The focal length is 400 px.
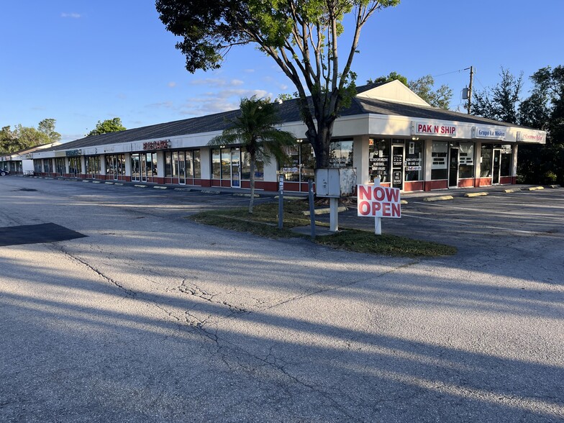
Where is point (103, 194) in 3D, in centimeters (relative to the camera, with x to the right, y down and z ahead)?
(-1066, -101, 2425)

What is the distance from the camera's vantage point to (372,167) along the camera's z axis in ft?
64.8

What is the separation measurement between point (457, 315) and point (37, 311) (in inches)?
205

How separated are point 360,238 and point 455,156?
17.4 m

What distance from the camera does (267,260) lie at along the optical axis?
25.5 feet

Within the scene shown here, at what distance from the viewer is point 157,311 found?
200 inches

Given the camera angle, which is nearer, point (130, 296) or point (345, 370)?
point (345, 370)

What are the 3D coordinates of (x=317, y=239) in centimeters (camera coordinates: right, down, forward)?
(85, 66, 963)

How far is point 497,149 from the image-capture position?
27.0 m

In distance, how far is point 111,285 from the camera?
6141mm

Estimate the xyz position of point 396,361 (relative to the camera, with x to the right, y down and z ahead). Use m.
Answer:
(1.08, 1.42, 3.82)

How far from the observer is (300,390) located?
10.9ft

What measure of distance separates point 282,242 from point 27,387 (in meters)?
6.54

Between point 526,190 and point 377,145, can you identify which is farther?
point 526,190

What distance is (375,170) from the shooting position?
1992cm

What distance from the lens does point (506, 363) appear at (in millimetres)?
3754

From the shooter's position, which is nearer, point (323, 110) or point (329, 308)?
point (329, 308)

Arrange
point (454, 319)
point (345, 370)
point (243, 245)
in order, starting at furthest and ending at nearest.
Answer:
point (243, 245) → point (454, 319) → point (345, 370)

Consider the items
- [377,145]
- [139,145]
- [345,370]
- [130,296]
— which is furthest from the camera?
[139,145]

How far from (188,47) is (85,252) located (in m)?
11.5

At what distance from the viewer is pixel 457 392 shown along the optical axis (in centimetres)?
331

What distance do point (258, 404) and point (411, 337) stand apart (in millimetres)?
1986

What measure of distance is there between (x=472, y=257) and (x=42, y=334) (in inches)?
283
